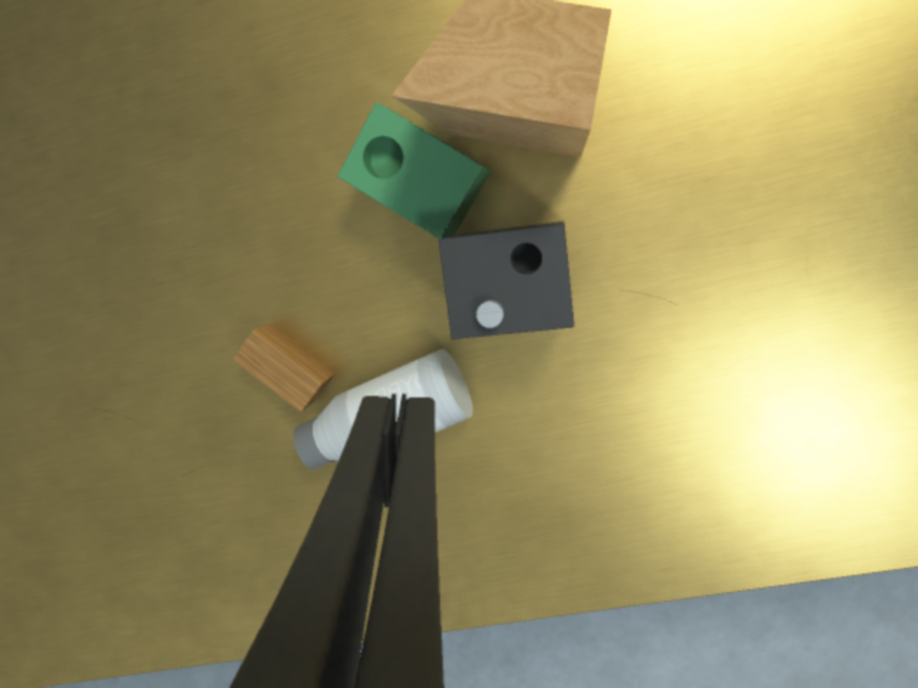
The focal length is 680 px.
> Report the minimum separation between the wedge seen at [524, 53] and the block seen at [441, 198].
0.5cm
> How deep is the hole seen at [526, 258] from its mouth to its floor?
1.9cm
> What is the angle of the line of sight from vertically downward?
14°
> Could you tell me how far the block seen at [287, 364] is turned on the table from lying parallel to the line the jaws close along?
35°
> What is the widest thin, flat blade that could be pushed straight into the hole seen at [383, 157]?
2.2cm
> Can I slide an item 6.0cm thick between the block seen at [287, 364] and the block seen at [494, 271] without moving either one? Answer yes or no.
yes
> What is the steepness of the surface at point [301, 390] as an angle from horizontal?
0°
